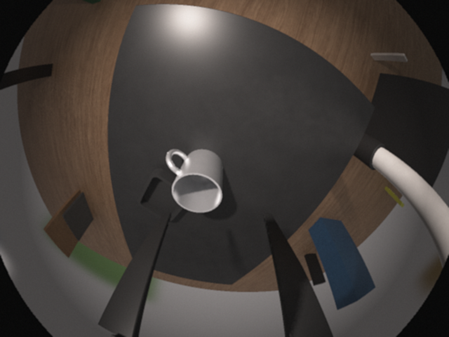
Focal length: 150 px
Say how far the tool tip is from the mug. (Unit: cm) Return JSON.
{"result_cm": 19.6}
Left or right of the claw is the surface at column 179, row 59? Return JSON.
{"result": "left"}
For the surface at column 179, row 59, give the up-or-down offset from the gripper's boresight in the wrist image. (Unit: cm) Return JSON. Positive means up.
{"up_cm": 17.2}
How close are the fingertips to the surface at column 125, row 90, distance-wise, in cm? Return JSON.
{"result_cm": 29.8}
